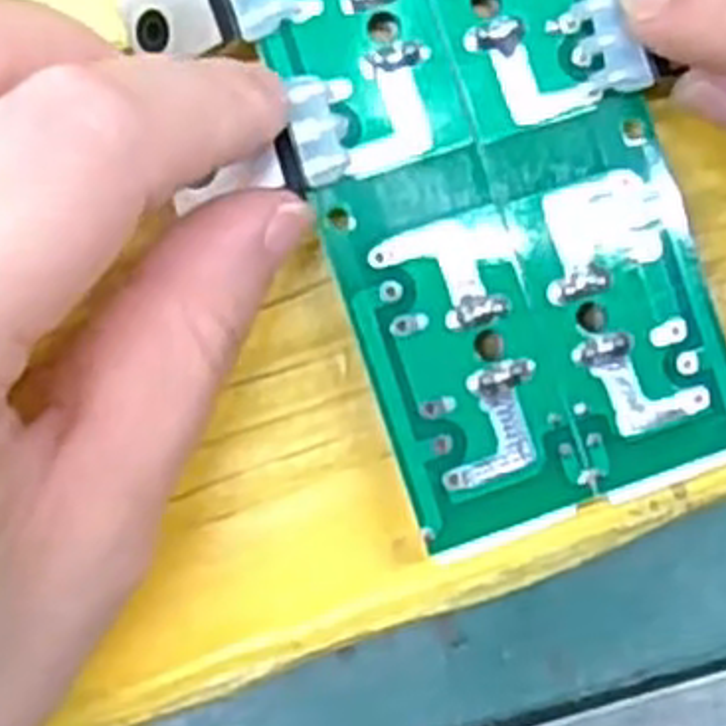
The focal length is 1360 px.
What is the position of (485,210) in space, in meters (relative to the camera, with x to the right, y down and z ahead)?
(0.019, -0.023, 0.204)

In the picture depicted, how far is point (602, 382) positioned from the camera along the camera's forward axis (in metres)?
0.20

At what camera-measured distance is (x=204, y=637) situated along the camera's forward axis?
0.21 metres

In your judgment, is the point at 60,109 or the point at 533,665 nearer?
the point at 60,109

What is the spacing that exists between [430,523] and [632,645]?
51 mm

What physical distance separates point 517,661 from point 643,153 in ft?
0.29

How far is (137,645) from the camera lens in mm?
214

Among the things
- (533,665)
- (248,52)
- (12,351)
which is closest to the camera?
(12,351)

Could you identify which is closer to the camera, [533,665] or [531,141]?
[531,141]

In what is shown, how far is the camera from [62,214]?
0.15 metres

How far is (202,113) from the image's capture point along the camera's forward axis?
167 millimetres

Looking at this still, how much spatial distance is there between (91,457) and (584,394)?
2.96 inches

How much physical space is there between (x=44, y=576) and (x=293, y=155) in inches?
2.76

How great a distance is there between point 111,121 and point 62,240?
0.01 m

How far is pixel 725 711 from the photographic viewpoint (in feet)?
0.75

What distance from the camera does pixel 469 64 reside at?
20.4cm

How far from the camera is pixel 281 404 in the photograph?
0.21 m

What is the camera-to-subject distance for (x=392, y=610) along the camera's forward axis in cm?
21.7

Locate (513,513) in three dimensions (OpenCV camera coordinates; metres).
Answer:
(0.023, 0.022, 0.205)

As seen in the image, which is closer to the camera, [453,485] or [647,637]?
[453,485]

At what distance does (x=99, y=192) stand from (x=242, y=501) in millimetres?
76

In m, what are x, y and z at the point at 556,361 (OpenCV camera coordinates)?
(0.029, 0.000, 0.205)

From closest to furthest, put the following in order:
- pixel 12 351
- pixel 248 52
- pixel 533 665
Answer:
pixel 12 351, pixel 248 52, pixel 533 665
